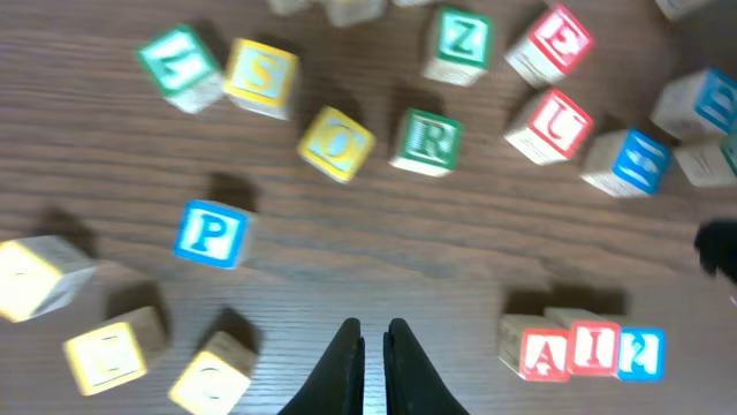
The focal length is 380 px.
> For this image, determine the depth of the blue-bordered wooden cube at pixel column 219, row 225. Answer in a sentence.
The range from the camera to the blue-bordered wooden cube at pixel column 219, row 225 is 19 cm.
> For a two-finger grasp, how wide is the yellow block at pixel column 336, row 144? Answer in a sentence.
The true width of the yellow block at pixel column 336, row 144 is 3 cm.
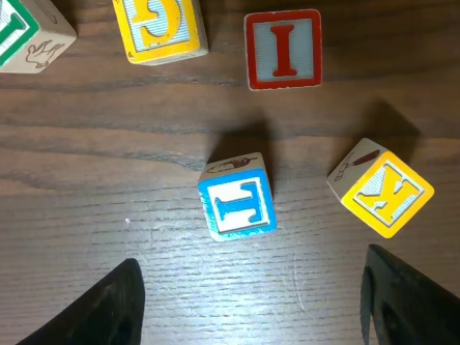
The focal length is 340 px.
> For this image, determine the depth of the blue-bordered wooden cube at pixel column 233, row 183. Answer in a sentence.
The range from the camera to the blue-bordered wooden cube at pixel column 233, row 183 is 15 cm.
> For a two-finger grasp, how wide is the block at pixel column 378, row 188? Answer in a sentence.
The true width of the block at pixel column 378, row 188 is 4 cm.
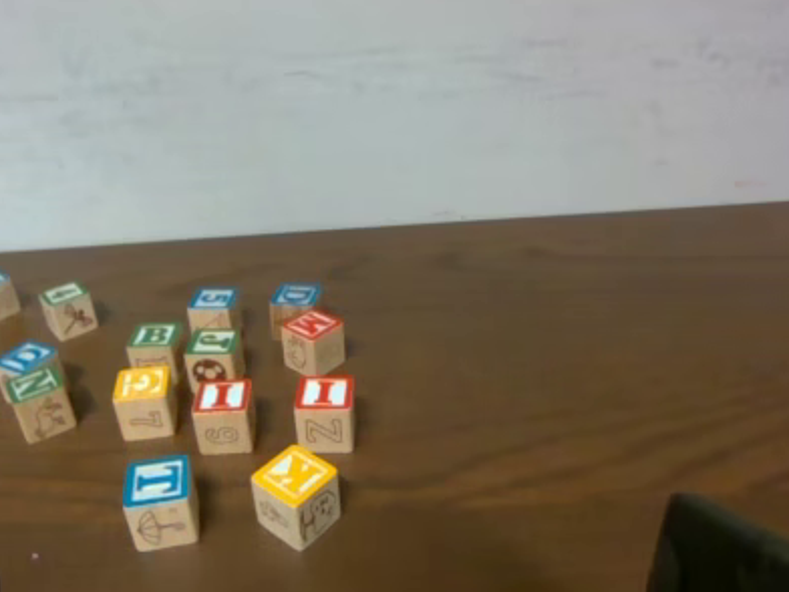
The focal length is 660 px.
> For this image, determine the depth of the yellow block at pixel column 296, row 474. Answer in a sentence.
The range from the camera to the yellow block at pixel column 296, row 474 is 30 cm.
